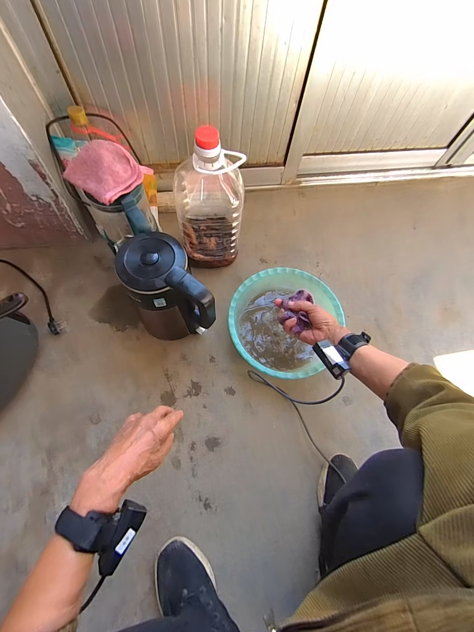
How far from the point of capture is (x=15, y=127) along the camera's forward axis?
0.499 meters

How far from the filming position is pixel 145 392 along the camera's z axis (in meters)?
0.657

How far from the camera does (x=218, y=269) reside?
2.602 ft

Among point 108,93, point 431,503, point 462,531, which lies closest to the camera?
point 462,531

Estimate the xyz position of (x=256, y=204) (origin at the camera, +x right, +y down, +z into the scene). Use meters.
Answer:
(0.062, -0.359, 0.889)

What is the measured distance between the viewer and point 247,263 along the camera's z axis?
0.812m

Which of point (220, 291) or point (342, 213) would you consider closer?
point (220, 291)

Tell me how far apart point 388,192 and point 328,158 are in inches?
9.99

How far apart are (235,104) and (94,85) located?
31.6 centimetres

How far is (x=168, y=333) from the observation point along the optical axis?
2.229 ft

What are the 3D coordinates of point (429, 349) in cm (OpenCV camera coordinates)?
(51.3, 8.8, 73.5)

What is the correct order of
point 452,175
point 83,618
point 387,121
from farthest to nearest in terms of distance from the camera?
point 452,175, point 387,121, point 83,618

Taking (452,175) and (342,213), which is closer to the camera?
(342,213)

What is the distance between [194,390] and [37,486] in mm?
368

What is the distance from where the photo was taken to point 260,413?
0.651 m

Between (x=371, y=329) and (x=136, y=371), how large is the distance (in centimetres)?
62.5

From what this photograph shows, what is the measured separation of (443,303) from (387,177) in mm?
490

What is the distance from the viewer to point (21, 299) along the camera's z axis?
0.482 meters

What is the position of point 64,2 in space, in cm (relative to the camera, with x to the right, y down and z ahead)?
(-30.1, -54.6, 48.0)

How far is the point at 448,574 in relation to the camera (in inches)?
6.85

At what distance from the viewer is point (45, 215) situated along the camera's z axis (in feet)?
2.241

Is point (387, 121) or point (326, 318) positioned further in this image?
point (387, 121)

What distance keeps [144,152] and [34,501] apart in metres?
0.862
